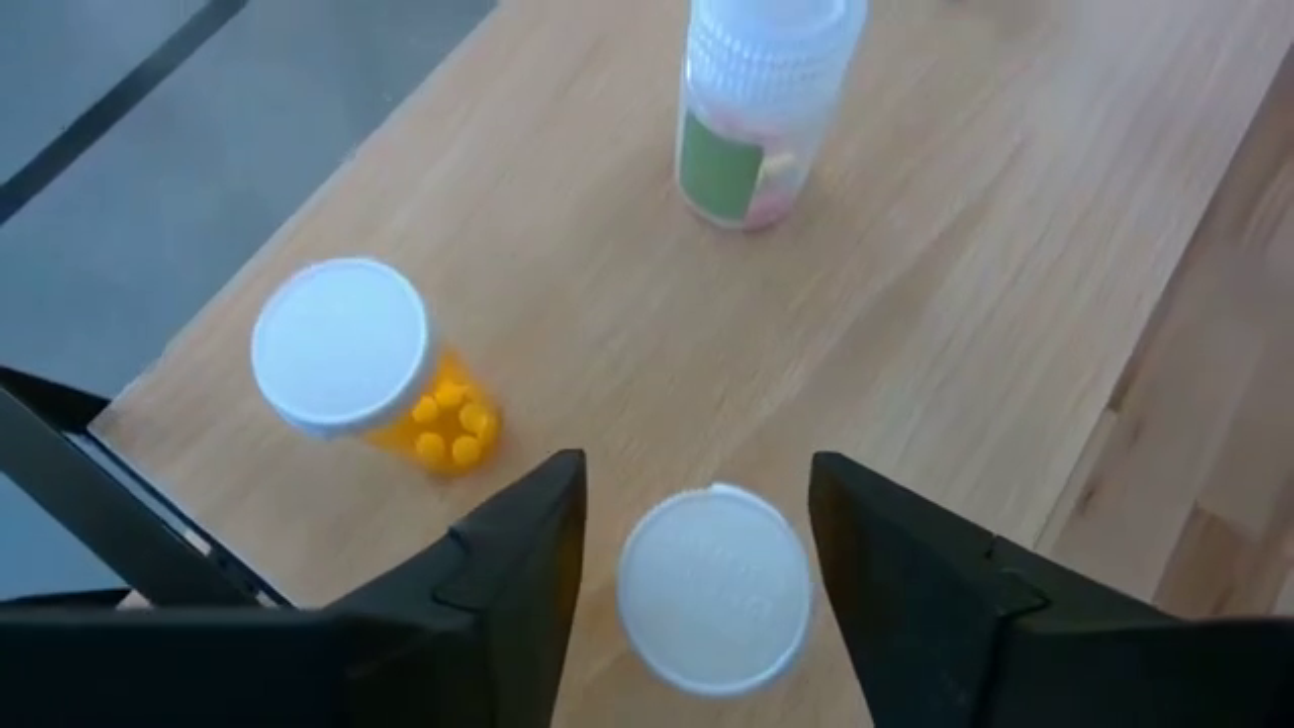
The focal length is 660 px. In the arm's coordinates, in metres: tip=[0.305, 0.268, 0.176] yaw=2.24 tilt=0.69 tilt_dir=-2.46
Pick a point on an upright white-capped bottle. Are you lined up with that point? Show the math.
Upright white-capped bottle: pixel (712, 587)
Spot straight below the gripper: (700, 513)
Offset right in the picture ≈ -0.002 m
Offset up in the picture ≈ -0.017 m
Picture right, in the arm's axes = (cos(yaw), sin(yaw)) = (cos(2.24), sin(2.24)) = (-0.620, 0.784)
Picture up, in the arm's axes = (-sin(yaw), cos(yaw)) = (-0.784, -0.620)
Move = offset right × picture right + offset up × picture up = -0.002 × (-0.620, 0.784) + (-0.017) × (-0.784, -0.620) = (0.015, 0.009) m
New position = tip + move = (0.305, 0.268) + (0.015, 0.009) = (0.320, 0.277) m
Distance to move = √(0.015² + 0.009²) = 0.017 m
Lined up (within 0.02 m)? 0.017 < 0.02, so yes
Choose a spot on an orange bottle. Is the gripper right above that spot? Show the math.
Orange bottle: pixel (362, 371)
Spot straight below the gripper: (700, 513)
Offset right in the picture ≈ -0.051 m
Offset up in the picture ≈ 0.013 m
Picture right, in the arm's axes = (cos(yaw), sin(yaw)) = (cos(2.24), sin(2.24)) = (-0.620, 0.784)
Picture up, in the arm's axes = (-sin(yaw), cos(yaw)) = (-0.784, -0.620)
Move = offset right × picture right + offset up × picture up = -0.051 × (-0.620, 0.784) + 0.013 × (-0.784, -0.620) = (0.021, -0.048) m
New position = tip + move = (0.305, 0.268) + (0.021, -0.048) = (0.326, 0.220) m
Distance to move = √(0.021² + (-0.048)²) = 0.052 m
Lined up (within 0.02 m)? 0.052 ≥ 0.02, so no
